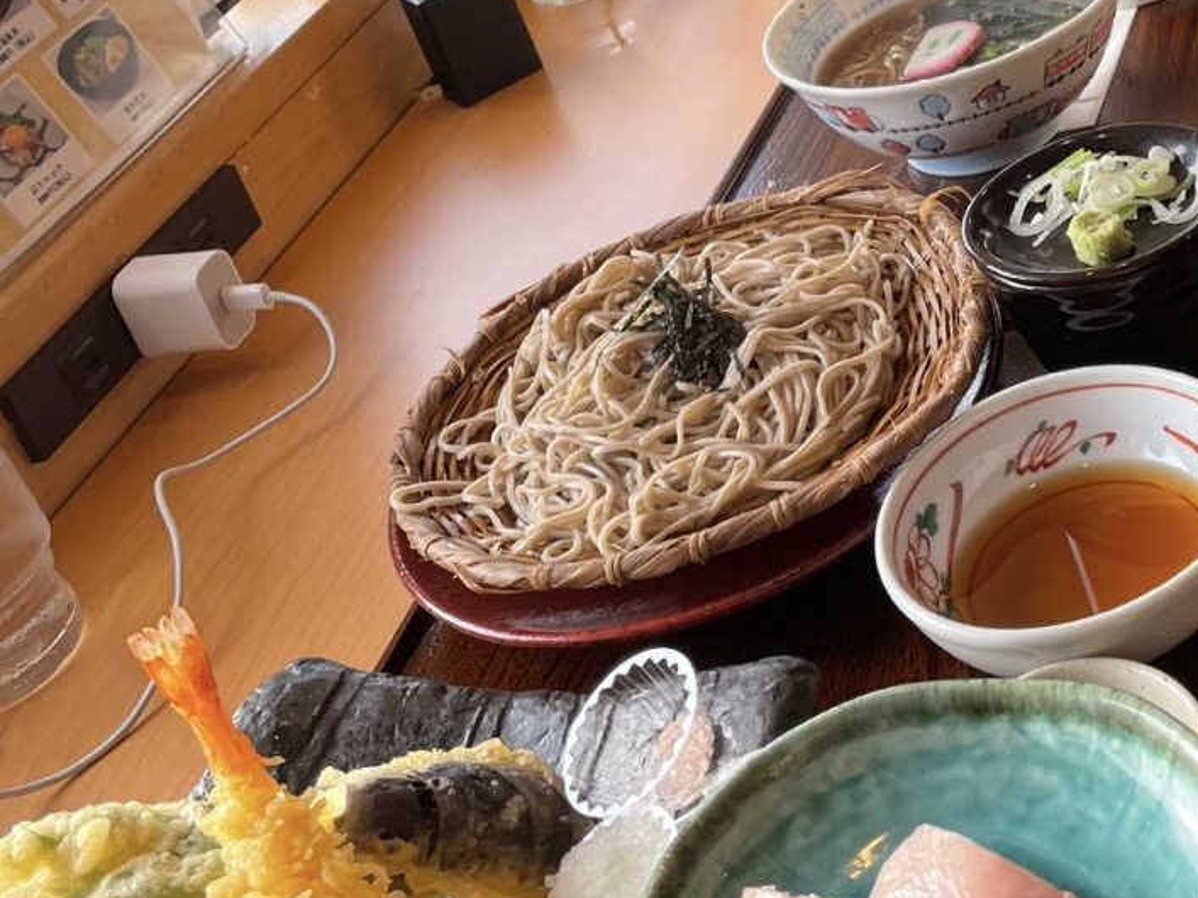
The soba noodles at (x=656, y=427) sits 73.4 centimeters from the camera.
The black power adapter at (x=470, y=29) sits 108.2 centimeters from the camera.
Point (x=380, y=825) sits 57.7 centimeters from the camera.
The white ceramic bowl at (x=1053, y=451) sits 63.2 centimeters from the camera.
Point (x=875, y=370) sits 70.5 centimeters from the camera.
